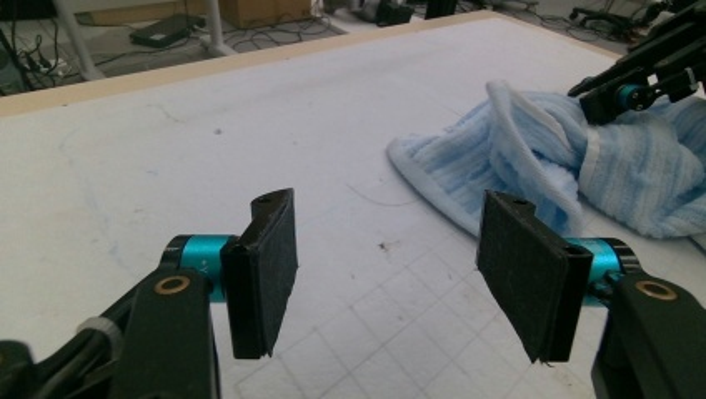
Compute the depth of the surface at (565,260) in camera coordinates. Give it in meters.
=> about 0.068 meters
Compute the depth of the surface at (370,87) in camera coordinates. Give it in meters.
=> about 0.349 meters
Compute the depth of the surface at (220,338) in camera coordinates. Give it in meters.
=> about 0.156 meters
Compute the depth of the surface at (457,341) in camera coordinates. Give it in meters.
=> about 0.167 meters
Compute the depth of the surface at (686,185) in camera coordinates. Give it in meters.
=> about 0.231 meters
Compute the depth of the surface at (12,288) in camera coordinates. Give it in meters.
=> about 0.165 meters
